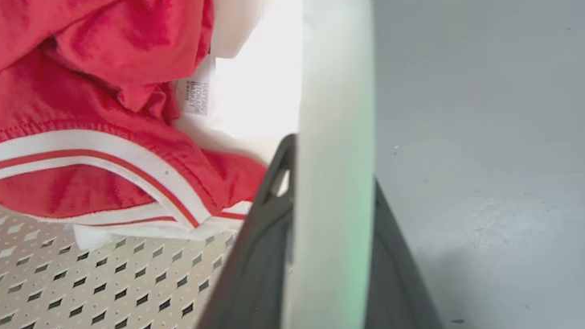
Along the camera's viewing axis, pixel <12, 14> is 17 centimeters out.
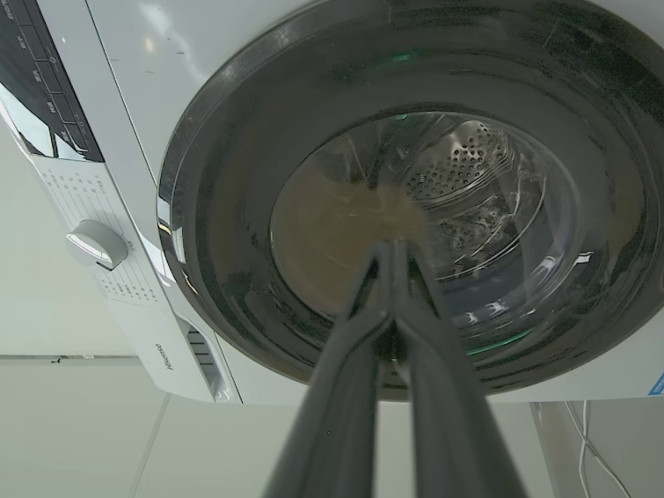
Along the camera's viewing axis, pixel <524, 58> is 26 centimeters out.
